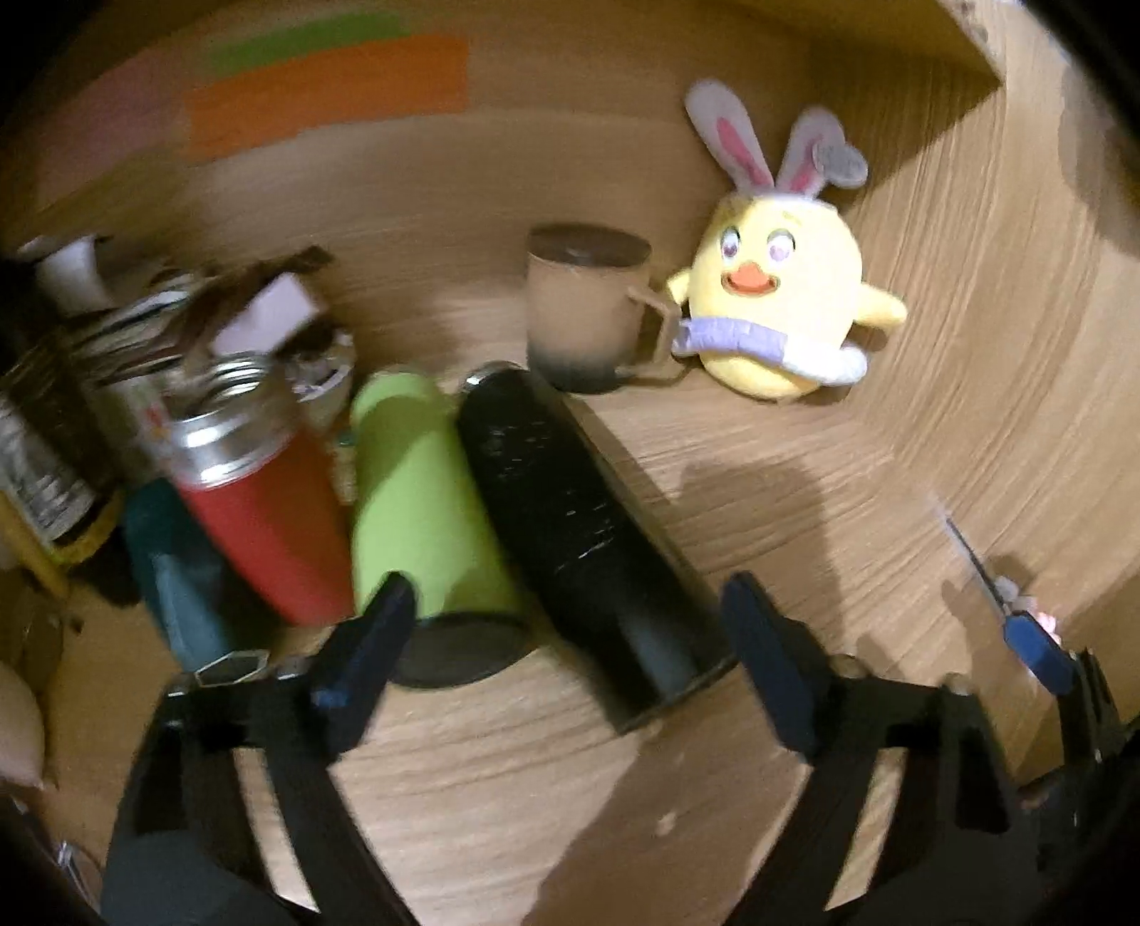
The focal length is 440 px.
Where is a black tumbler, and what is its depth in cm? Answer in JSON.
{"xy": [635, 609], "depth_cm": 14.5}
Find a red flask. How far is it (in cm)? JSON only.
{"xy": [247, 464], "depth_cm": 11.5}
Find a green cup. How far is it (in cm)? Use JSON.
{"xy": [421, 518], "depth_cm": 16.3}
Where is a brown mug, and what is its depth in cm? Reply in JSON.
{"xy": [588, 274], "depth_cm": 26.7}
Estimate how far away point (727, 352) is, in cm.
30.7
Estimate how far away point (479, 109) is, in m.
0.233
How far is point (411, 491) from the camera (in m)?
0.172
